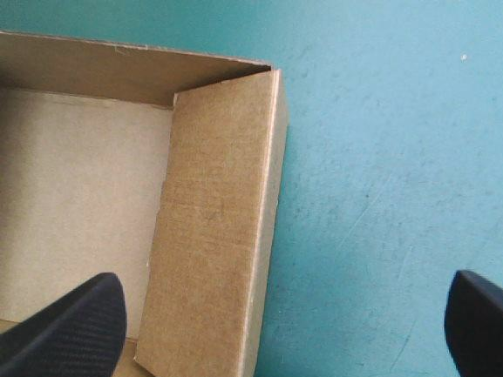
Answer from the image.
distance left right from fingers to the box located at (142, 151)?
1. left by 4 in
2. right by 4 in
1.

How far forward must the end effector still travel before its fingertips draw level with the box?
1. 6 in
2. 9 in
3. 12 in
2.

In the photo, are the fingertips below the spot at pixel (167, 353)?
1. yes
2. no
2.

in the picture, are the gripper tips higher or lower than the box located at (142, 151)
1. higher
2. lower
2.

